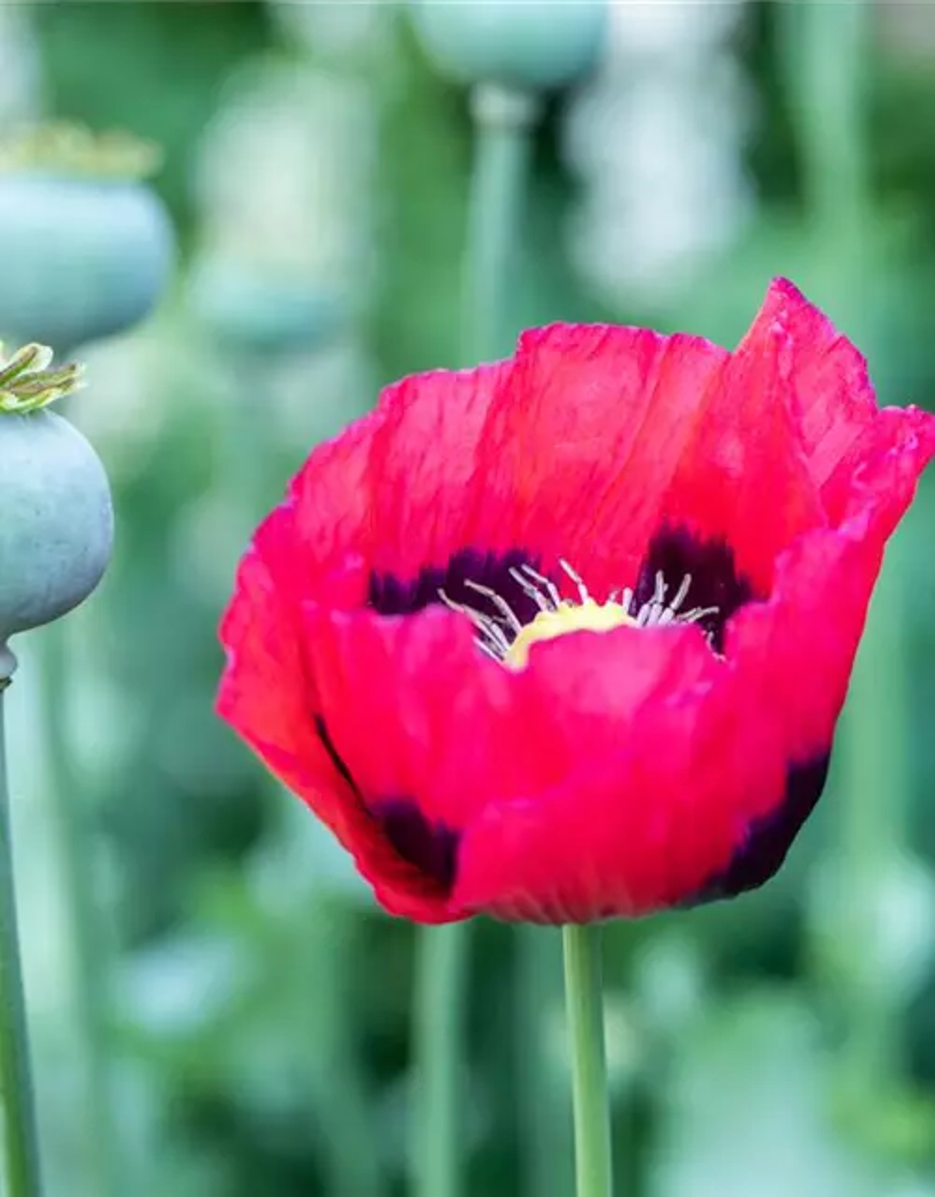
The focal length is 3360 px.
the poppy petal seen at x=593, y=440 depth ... 45.4cm
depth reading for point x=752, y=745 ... 39.6cm
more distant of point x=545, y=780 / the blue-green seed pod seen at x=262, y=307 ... the blue-green seed pod seen at x=262, y=307
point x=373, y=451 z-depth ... 43.2cm
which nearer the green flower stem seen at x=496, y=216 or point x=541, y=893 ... point x=541, y=893
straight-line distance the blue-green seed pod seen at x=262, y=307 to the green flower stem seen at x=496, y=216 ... 22.6cm
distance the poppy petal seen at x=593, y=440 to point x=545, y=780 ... 6.9cm
